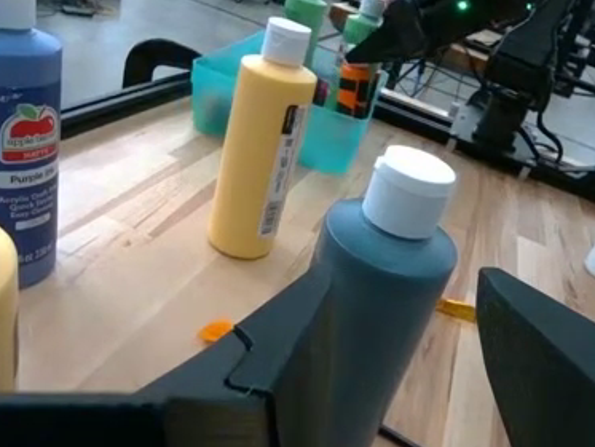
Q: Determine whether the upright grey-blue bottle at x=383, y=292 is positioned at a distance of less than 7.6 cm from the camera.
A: No.
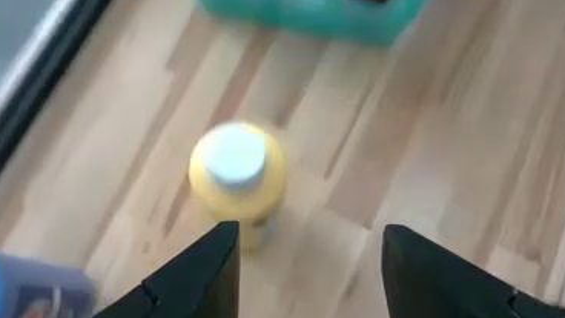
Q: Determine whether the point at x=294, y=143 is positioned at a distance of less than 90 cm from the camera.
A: Yes.
